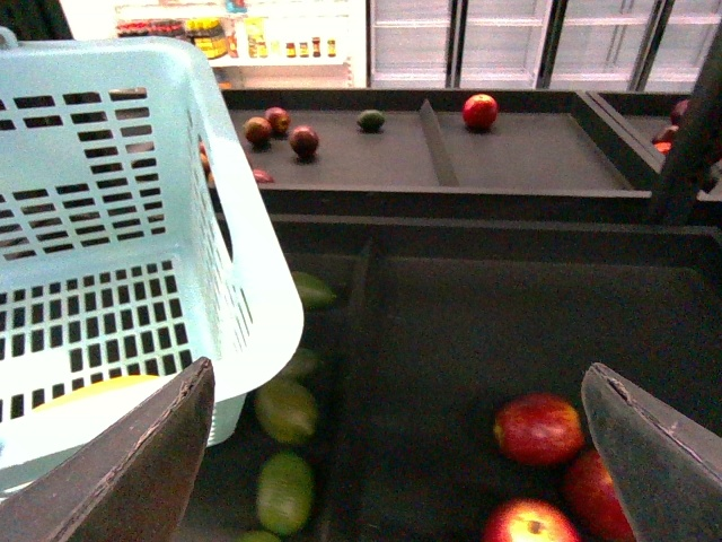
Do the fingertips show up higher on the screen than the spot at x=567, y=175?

No

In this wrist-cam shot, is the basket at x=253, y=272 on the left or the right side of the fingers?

Left

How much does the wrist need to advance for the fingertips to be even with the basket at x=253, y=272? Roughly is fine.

0.11 m

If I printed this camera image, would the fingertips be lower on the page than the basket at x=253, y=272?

Yes

